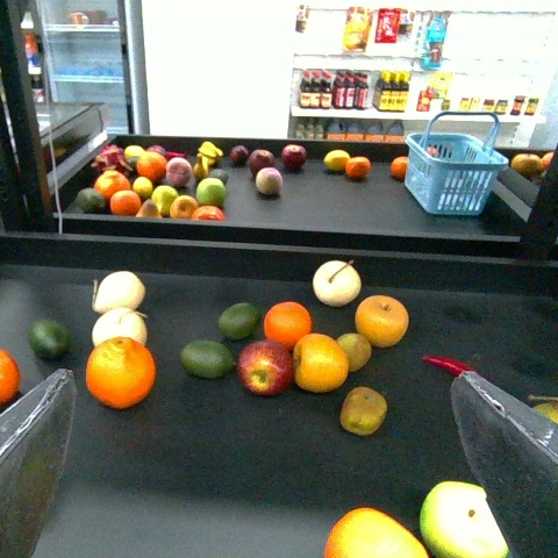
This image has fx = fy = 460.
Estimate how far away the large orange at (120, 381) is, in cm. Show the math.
Actual size: about 9.9 cm
Edge pixels: (120, 337), (120, 408)
Size in the image = 408 - 337 = 71 px
Distance = focal length * actual size / size in the image = 460 * 9.9 / 71 = 64.1 cm
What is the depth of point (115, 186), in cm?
135.8
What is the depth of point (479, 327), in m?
0.854
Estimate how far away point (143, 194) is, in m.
1.438
